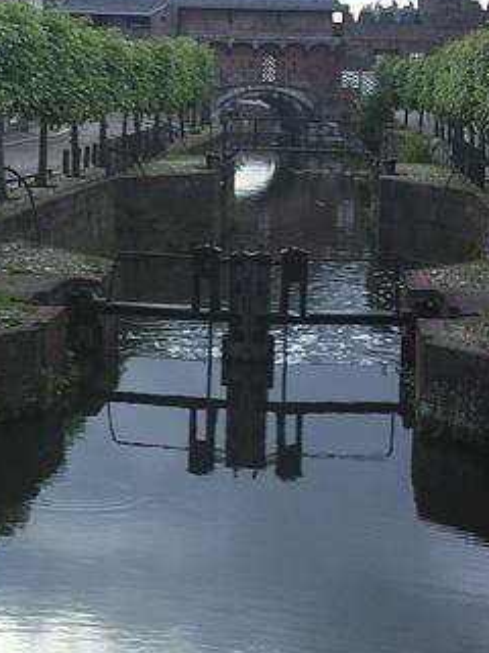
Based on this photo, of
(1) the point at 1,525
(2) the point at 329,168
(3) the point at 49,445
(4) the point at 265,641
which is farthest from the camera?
(2) the point at 329,168

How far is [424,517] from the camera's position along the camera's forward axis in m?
16.2

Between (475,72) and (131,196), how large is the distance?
34.2ft

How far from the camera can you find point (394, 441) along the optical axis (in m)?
19.5

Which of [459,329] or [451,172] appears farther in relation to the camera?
[451,172]

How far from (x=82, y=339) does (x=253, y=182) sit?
1638 inches

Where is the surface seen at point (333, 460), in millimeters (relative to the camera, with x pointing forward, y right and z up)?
(18839, 1162, -1746)

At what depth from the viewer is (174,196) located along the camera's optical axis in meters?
41.7

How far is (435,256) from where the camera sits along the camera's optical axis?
38.5 m

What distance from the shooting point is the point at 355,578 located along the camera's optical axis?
14.2m

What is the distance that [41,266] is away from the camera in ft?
81.7

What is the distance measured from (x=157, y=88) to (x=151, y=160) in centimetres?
292

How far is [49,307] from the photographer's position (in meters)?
21.1

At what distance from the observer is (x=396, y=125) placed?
77217mm

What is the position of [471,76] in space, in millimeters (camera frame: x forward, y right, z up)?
(40708, 6511, 7150)

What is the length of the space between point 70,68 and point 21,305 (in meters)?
14.0

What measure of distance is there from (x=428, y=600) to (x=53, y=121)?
21.6 m

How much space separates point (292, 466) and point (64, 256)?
9415 mm

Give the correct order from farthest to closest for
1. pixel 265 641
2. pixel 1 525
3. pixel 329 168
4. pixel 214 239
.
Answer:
pixel 329 168 → pixel 214 239 → pixel 1 525 → pixel 265 641

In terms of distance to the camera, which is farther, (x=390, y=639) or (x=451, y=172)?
(x=451, y=172)

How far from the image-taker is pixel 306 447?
19.4 metres

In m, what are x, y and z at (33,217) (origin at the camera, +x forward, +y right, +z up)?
(29.10, -4.31, 2.23)

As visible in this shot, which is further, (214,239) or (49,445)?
(214,239)
